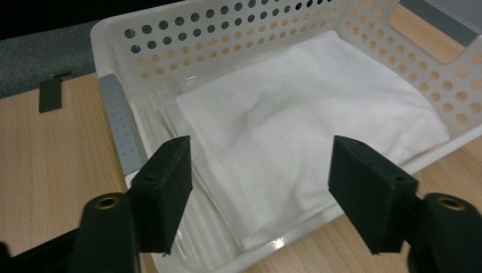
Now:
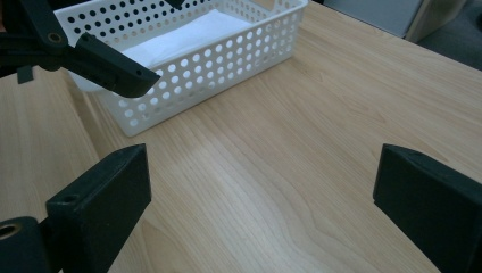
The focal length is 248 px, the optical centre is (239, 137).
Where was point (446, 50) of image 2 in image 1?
out of view
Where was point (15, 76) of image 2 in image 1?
[36, 95]
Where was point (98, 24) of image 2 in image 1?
[166, 39]
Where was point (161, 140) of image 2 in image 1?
out of view
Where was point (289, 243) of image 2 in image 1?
out of view
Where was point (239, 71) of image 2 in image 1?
hidden
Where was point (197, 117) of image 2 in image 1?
[317, 249]
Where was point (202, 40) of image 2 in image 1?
[320, 89]
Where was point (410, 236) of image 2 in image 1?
on the gripper
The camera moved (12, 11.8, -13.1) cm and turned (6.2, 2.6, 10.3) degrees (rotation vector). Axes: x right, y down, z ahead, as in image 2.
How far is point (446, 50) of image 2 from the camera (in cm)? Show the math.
In image 1: out of view, so can't triangulate
Estimated depth ≈ 136.8 cm
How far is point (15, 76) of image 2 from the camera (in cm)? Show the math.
In image 1: (36, 95)
Lens distortion: small
With the camera's turn undone = (36, 95) rotated by (-6.2, -2.6, -10.3) degrees = (15, 160)
Parallax in y = 160 - 76 = 84 px
Pixels from centre = 160 - 137 = 23 px
Depth = (focal length * move down - pixels from centre * move ahead) / parallax = (248 * 11.8 - 23 * (-13.1)) / 84 = (2926.4 - (-301.3)) / 84 = 3227.7 / 84 = 38.4 cm
